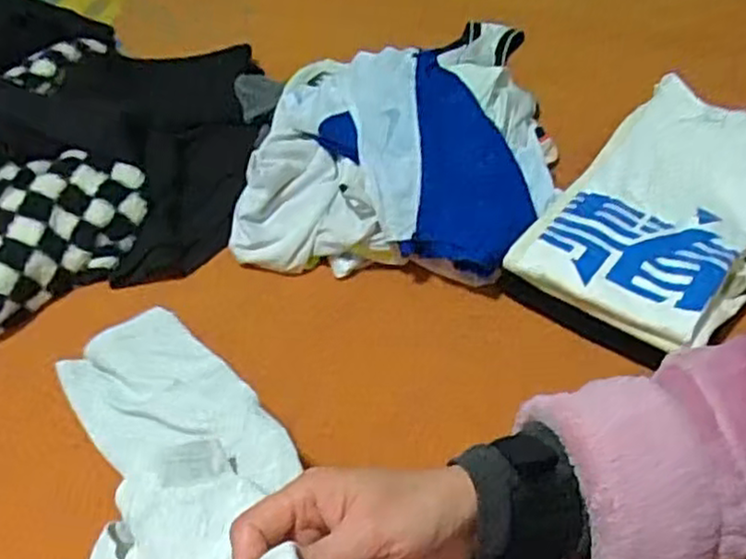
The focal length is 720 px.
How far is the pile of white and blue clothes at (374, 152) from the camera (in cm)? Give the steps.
Opposite edges: (250, 159), (558, 157)
Actual size: about 37.1 cm
Size in pixels = sqrt((558 - 250)^2 + (159 - 157)^2) = 308 px
Depth = focal length * actual size / size in pixels = 720 * 37.1 / 308 = 86.7 cm
